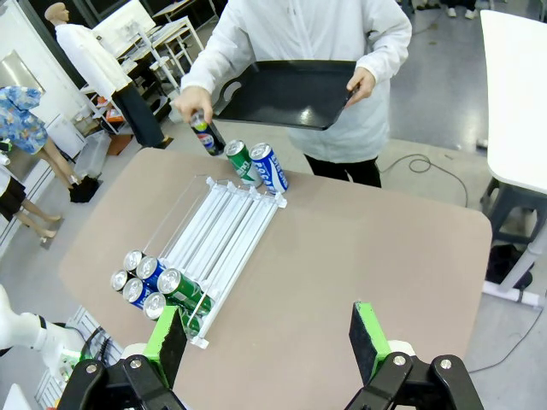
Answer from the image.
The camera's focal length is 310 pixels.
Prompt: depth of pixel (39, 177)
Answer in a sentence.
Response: Relative to the camera, pixel (39, 177) sits at a depth of 3257mm.

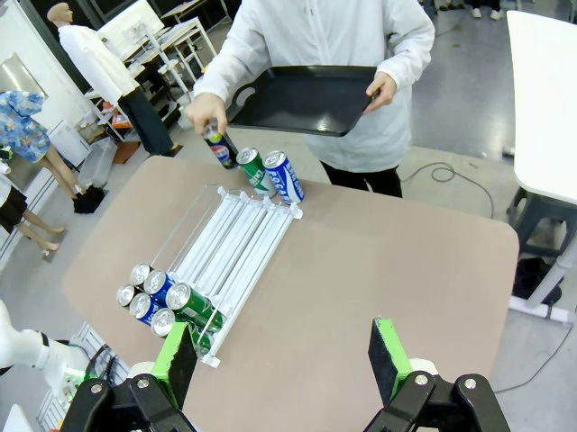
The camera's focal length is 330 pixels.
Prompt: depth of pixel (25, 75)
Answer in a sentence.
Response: Relative to the camera, pixel (25, 75) sits at a depth of 2638mm.

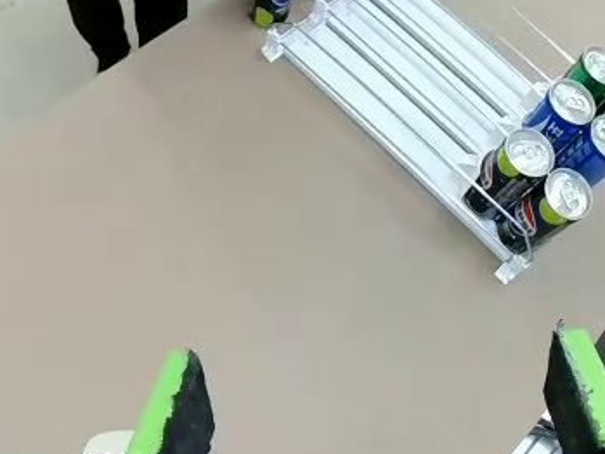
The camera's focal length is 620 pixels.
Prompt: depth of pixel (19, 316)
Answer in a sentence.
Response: Relative to the camera, pixel (19, 316) sits at a depth of 571mm.

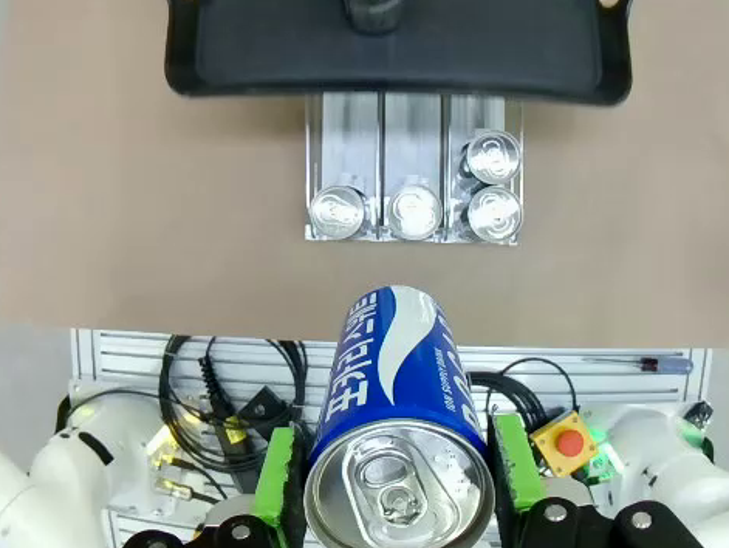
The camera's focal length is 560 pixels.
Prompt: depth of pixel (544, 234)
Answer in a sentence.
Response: Relative to the camera, pixel (544, 234) sits at a depth of 643mm.

